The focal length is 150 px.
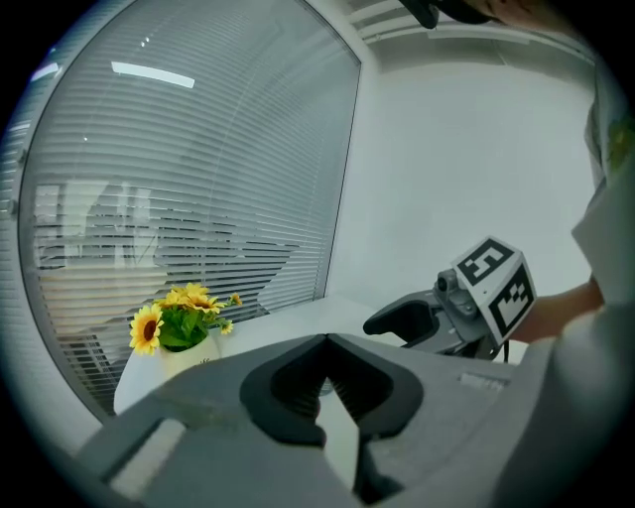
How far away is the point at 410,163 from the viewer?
0.51m

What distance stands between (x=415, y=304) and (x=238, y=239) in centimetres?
45.4

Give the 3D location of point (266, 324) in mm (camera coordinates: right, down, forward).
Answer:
(-169, 227, 441)

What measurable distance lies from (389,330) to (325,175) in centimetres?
62.7

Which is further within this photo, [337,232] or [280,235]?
[337,232]

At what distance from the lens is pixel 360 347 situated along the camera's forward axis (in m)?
0.08

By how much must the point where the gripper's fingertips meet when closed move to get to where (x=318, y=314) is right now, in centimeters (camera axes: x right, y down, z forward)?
(-0.8, 18.1, 45.3)

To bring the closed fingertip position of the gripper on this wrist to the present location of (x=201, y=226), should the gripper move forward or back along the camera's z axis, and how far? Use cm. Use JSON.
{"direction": "forward", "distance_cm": 22.2}

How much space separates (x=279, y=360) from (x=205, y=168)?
1.494ft

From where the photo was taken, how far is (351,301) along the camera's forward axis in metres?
0.71

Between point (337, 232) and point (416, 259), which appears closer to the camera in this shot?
point (416, 259)

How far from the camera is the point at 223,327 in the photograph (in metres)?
0.30

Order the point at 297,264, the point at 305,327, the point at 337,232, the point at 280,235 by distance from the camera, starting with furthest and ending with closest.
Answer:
the point at 337,232, the point at 297,264, the point at 280,235, the point at 305,327

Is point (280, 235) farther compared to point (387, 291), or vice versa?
point (387, 291)

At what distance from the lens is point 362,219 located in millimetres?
653

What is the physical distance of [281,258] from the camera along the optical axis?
543 millimetres

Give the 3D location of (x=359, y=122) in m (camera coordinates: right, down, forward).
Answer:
(0.206, -0.670, 0.600)

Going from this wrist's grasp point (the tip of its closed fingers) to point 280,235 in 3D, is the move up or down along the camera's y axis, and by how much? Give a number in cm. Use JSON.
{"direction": "up", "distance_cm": 12.0}

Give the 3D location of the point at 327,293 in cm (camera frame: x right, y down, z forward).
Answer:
(4.7, 20.8, 78.4)

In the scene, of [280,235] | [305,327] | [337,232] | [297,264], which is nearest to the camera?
[305,327]

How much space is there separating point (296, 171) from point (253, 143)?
0.581 feet

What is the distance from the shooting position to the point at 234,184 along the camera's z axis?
0.37 metres

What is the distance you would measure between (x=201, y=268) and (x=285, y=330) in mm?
305

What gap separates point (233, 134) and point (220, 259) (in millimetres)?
363

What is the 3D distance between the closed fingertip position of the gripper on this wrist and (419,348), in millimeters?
94

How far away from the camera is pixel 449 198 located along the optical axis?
1.458ft

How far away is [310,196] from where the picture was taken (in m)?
0.58
